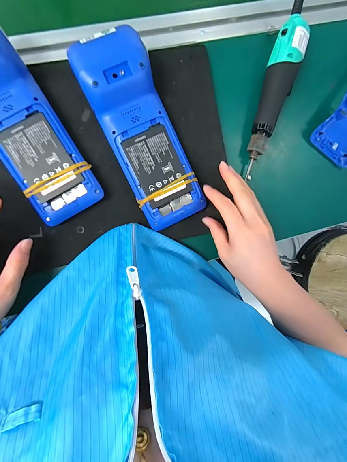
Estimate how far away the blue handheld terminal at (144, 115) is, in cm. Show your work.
Edges: (95, 33), (186, 218)
Physical size parallel to the image plane ≈ 25.1 cm
Size in the image = sqrt((186 - 95)^2 + (218 - 33)^2) = 206 px
Focal length ≈ 230 px
Depth = focal length * physical size / size in the image = 230 * 25.1 / 206 = 28.0 cm
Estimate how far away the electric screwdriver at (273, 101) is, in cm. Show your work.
Edges: (304, 18), (245, 178)
Physical size parallel to the image plane ≈ 23.1 cm
Size in the image = sqrt((304 - 245)^2 + (178 - 18)^2) = 171 px
Depth = focal length * physical size / size in the image = 230 * 23.1 / 171 = 31.1 cm
